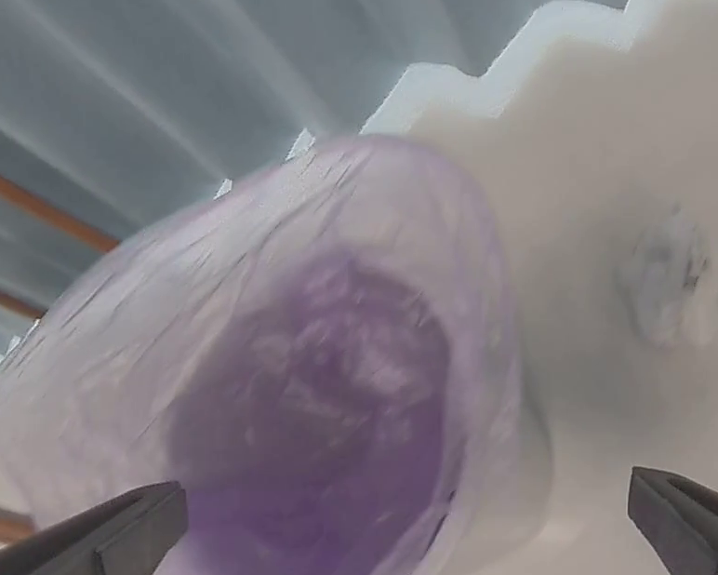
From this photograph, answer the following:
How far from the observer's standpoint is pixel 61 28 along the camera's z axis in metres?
0.48

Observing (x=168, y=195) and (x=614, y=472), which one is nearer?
(x=614, y=472)

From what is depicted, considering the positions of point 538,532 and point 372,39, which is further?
point 372,39

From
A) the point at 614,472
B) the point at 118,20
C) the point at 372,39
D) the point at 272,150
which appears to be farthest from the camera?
the point at 272,150

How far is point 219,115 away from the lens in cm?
65.8

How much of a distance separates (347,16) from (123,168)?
42.5cm

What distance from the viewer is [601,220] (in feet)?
1.49

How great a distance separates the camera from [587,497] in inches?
14.15

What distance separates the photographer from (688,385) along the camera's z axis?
0.35 metres

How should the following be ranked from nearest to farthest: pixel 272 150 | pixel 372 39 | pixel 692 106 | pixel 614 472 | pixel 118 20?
pixel 614 472
pixel 692 106
pixel 118 20
pixel 372 39
pixel 272 150

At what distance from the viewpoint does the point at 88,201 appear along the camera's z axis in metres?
0.73

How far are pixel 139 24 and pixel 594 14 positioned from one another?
23.97 inches

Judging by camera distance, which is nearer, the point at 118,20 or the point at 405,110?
the point at 118,20

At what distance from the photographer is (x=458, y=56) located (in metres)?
0.58

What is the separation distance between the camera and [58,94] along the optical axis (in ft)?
2.03

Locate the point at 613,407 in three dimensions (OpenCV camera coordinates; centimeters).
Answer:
(21.8, 10.6, 37.7)

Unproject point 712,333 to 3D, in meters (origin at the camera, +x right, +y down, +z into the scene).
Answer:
(0.289, 0.042, 0.333)

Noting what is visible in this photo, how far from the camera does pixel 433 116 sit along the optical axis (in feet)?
2.19

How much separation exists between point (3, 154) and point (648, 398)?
86.4cm

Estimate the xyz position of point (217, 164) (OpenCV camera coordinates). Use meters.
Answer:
(-0.210, -0.178, 0.683)

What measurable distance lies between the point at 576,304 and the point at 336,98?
414 millimetres

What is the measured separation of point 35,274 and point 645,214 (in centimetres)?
100.1

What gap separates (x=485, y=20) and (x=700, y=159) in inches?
12.55
